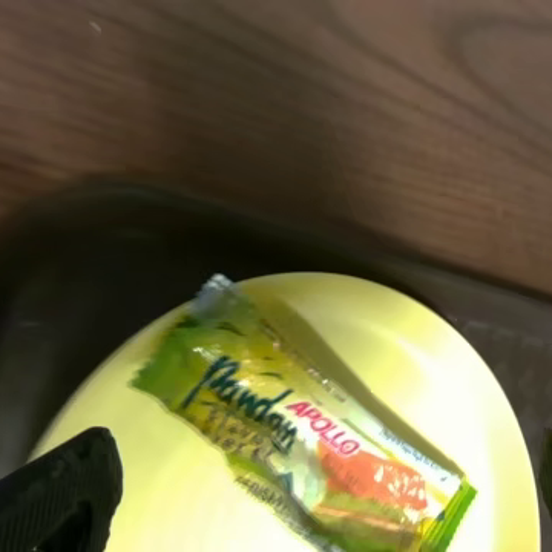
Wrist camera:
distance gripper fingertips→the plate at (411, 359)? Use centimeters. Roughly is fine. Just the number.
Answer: 11
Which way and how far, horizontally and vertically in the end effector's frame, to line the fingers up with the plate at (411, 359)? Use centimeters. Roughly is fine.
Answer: right: 3, down: 4
